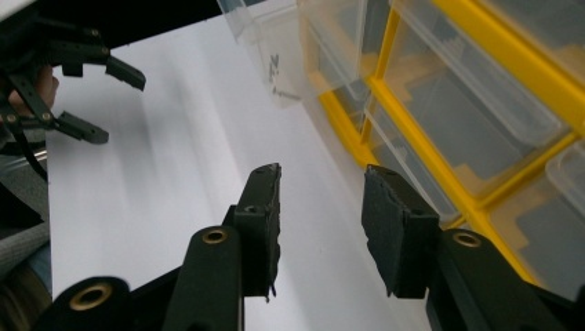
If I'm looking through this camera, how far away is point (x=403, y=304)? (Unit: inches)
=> 10.7 inches
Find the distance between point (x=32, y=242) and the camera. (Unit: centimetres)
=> 39.0 centimetres
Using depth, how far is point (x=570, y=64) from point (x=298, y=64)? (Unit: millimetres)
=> 137 millimetres
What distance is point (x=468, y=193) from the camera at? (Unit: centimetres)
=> 19.3 centimetres
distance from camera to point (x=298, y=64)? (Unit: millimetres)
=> 201 millimetres
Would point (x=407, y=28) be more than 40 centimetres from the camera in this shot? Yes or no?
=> no
